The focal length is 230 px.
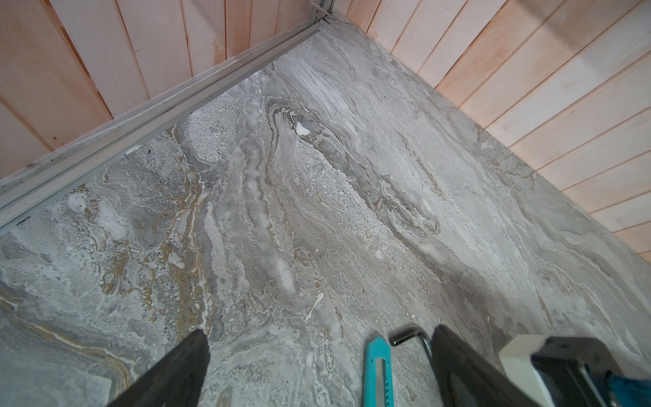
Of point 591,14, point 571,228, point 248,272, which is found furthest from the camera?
point 571,228

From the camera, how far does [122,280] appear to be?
0.185m

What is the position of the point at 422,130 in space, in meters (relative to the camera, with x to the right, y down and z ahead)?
(0.180, -0.130, 0.398)

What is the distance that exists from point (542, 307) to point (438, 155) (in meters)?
0.251

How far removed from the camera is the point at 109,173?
0.698ft

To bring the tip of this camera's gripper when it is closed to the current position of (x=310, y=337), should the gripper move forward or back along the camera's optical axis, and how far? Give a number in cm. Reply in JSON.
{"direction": "forward", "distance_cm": 11.8}

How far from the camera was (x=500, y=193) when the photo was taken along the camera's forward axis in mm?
398

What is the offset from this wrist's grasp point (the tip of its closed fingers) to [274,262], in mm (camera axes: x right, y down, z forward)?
(-44, -2, 134)

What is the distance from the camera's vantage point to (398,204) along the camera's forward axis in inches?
12.28

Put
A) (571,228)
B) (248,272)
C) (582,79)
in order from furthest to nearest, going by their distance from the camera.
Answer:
(571,228), (582,79), (248,272)

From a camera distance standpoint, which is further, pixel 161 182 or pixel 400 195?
pixel 400 195

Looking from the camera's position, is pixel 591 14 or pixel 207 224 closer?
pixel 207 224

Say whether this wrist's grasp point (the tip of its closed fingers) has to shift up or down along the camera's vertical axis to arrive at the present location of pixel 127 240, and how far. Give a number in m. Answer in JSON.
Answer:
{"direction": "up", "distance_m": 0.026}

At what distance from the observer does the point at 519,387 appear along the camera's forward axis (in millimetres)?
148

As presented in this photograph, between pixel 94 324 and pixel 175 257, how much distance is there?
0.066 m

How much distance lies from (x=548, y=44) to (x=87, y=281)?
675 millimetres

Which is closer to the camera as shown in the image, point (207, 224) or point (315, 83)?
point (207, 224)

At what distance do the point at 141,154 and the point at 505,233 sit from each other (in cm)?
49.7

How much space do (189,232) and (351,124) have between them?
0.255 metres

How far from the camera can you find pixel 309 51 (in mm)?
382

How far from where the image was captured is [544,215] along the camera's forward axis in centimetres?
41.5

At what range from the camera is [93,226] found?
0.631ft

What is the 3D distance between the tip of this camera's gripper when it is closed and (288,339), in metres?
0.129

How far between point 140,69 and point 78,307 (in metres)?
0.249

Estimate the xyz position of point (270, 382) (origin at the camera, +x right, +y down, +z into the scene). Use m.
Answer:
(-0.041, 0.133, 0.189)

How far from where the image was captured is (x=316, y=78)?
0.360 m

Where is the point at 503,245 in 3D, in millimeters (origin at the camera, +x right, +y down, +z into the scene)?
(281, 50, 348)
